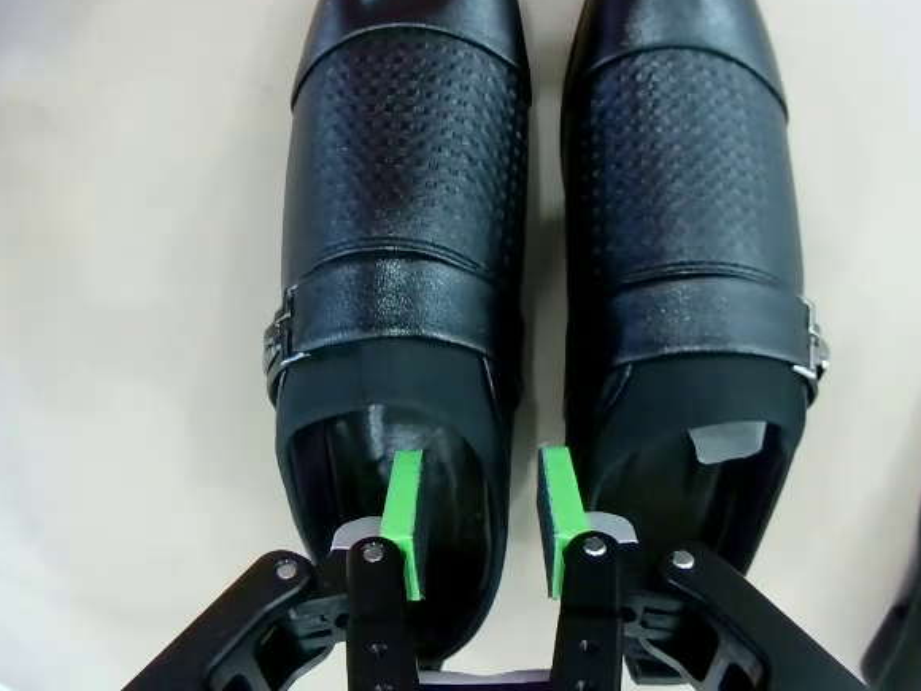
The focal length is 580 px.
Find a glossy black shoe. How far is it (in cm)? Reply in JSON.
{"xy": [393, 340], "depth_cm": 14.0}
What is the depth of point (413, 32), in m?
0.160
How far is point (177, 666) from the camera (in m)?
0.075
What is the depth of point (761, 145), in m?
0.159
